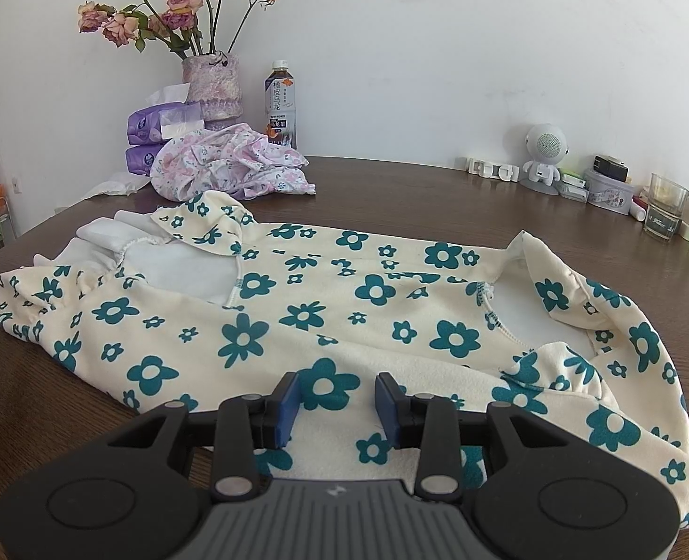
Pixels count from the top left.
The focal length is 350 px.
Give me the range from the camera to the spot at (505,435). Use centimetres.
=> Around 6.7 centimetres.
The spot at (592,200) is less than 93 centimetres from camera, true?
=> Yes.
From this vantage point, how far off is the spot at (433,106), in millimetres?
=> Around 628 millimetres.
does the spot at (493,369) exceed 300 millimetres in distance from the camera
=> No.
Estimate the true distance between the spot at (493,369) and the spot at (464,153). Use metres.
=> Around 0.591 metres.
